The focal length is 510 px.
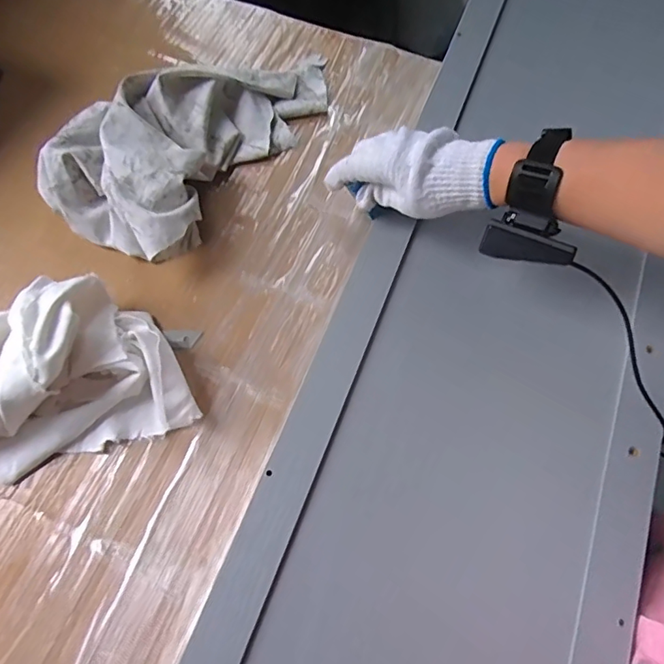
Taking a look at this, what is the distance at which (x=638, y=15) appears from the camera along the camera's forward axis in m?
0.662

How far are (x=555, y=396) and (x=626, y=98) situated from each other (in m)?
0.432

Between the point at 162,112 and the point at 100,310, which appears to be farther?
the point at 162,112

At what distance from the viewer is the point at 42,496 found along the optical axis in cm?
41.3

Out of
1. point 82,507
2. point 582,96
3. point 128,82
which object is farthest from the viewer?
point 582,96

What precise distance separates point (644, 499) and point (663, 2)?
629mm

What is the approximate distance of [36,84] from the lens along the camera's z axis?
600 mm

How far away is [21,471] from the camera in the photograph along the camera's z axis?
413mm

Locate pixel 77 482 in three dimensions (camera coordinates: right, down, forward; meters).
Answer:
(-0.209, 0.124, 0.419)

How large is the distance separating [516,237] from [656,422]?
0.618ft

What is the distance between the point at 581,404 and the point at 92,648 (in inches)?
20.12

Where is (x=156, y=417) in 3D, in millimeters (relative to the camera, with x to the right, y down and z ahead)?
(-149, 73, 432)

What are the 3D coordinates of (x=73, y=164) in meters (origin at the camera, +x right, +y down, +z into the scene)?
(-0.242, -0.156, 0.476)

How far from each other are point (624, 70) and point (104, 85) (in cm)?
66.9

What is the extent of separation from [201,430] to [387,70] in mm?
466

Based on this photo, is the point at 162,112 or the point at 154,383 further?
the point at 162,112

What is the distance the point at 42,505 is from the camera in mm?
410

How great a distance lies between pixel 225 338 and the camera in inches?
18.45

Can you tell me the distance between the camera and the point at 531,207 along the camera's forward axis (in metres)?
0.395

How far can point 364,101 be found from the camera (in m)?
0.589

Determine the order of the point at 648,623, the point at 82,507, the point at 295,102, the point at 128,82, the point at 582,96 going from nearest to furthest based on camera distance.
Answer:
the point at 648,623, the point at 82,507, the point at 128,82, the point at 295,102, the point at 582,96

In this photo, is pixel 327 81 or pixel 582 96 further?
pixel 582 96

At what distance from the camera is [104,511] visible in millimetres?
410
